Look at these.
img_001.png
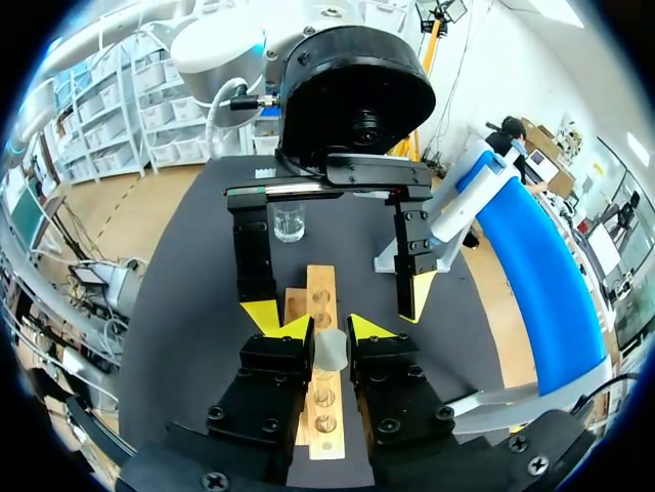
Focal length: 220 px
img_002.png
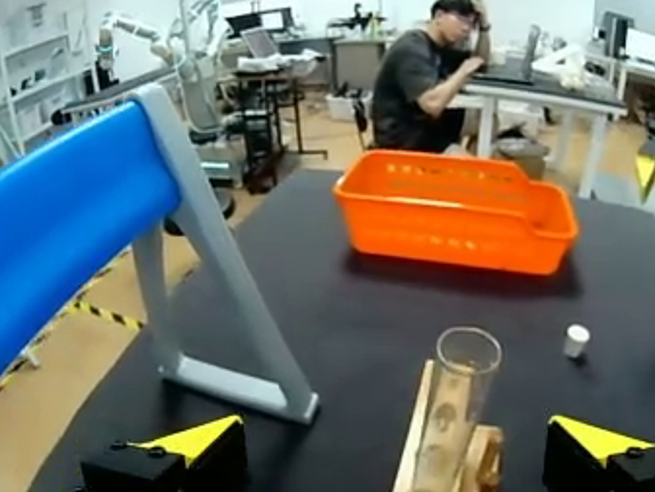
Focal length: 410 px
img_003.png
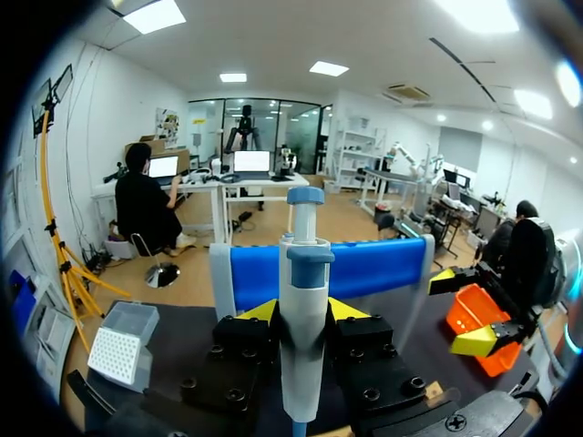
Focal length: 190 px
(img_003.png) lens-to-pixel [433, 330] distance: 36.9 centimeters
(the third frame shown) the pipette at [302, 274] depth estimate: 7.9 centimeters
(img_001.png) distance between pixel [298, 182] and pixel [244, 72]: 17.5 centimeters
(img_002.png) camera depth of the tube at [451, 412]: 12.4 centimeters
